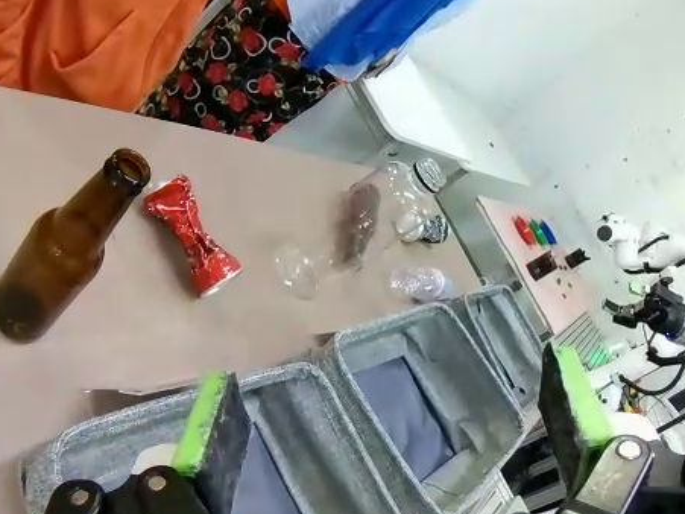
* **camera range to the spot at x=75, y=257:** 31.4 cm
* **which nearer the spot at x=573, y=335 or the spot at x=102, y=64:** the spot at x=102, y=64
* **distance from camera to the spot at x=359, y=349:** 66.6 cm
* **which nearer the spot at x=175, y=157 or the spot at x=52, y=467:** the spot at x=52, y=467
* **the spot at x=590, y=88 z-depth:** 332.0 cm
* **dist the spot at x=359, y=349 to the spot at x=590, y=88:** 335.2 cm
* **range the spot at x=102, y=64 to the spot at x=52, y=467:** 52.4 cm
